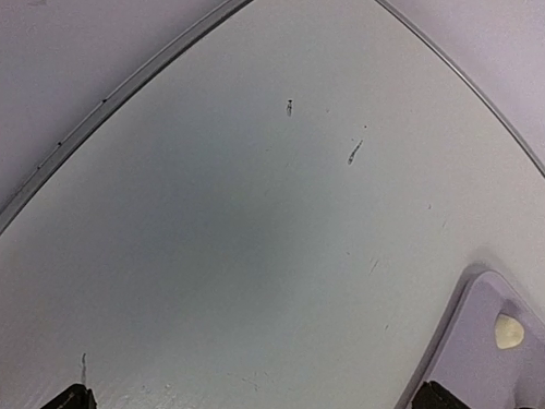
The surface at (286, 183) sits 0.26 m from the camera.
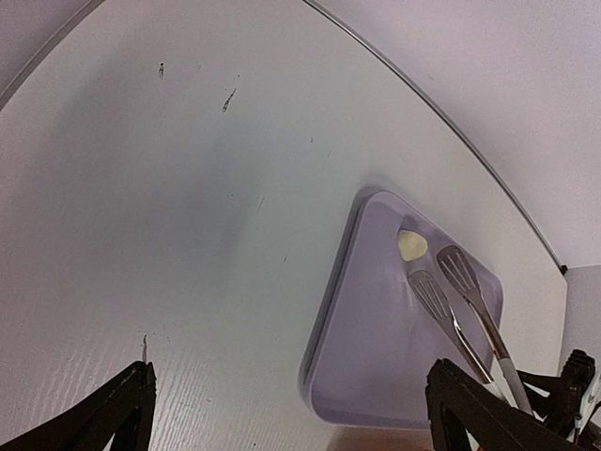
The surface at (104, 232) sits 0.19 m from the camera.
